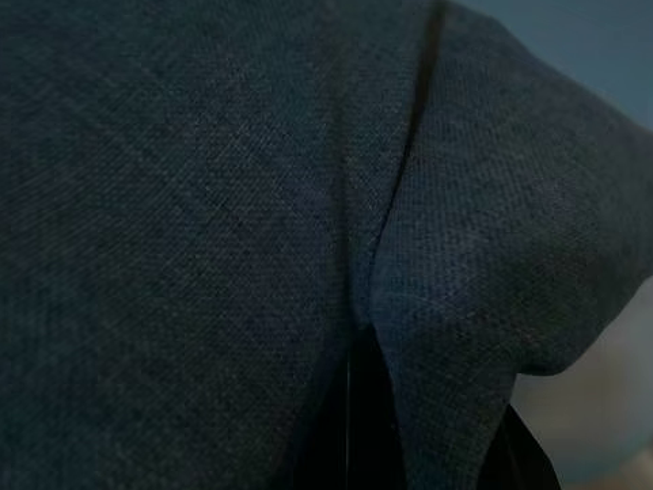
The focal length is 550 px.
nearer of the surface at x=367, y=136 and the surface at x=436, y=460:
the surface at x=436, y=460
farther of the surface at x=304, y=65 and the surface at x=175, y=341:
the surface at x=304, y=65
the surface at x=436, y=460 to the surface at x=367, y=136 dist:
6.1 centimetres
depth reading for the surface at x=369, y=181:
10.1 centimetres
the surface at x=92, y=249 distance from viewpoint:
8.3 centimetres
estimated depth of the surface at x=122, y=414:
7.3 centimetres
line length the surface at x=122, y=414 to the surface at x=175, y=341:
1.3 centimetres
